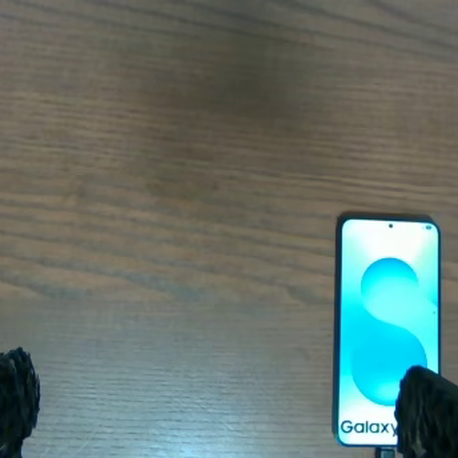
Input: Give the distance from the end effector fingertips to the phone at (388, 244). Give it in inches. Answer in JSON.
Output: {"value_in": 9.6}
